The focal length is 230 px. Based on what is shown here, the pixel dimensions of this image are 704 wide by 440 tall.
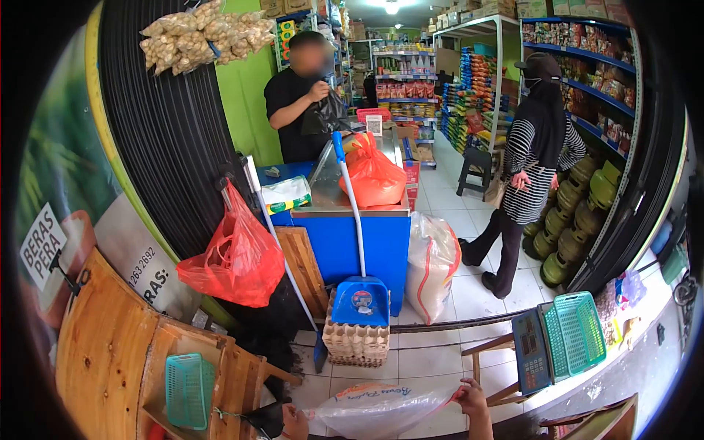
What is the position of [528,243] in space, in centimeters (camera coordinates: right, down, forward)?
(148.8, 13.1, 159.7)

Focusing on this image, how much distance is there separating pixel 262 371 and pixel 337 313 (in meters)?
0.443

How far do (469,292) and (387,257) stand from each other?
33.69 inches

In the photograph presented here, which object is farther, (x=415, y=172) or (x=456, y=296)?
(x=415, y=172)

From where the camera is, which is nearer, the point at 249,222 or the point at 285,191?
the point at 249,222

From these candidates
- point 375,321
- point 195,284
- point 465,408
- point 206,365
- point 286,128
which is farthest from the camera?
point 286,128

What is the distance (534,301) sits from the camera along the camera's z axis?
121.1cm

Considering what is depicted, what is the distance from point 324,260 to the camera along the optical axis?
106.0 cm

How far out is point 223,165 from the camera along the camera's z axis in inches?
22.85

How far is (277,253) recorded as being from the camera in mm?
775

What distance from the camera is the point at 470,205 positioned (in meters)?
2.109

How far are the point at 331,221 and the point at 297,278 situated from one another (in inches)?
16.58

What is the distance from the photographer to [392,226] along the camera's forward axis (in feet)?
2.804

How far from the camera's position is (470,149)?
2.418 m

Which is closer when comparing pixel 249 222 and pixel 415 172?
pixel 249 222

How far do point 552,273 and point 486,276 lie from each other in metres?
0.595

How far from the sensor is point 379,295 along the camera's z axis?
3.438ft

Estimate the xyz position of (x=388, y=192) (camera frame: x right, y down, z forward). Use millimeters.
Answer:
(98, -128, 789)

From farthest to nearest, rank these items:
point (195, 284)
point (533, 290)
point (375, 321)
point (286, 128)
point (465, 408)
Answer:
point (533, 290) > point (286, 128) > point (375, 321) > point (195, 284) > point (465, 408)

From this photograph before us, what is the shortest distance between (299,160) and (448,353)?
150.6 cm

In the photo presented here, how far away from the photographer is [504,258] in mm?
1176

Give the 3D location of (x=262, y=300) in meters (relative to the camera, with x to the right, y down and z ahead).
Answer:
(-0.348, 0.255, 0.723)

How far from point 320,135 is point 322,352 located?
1.174 m
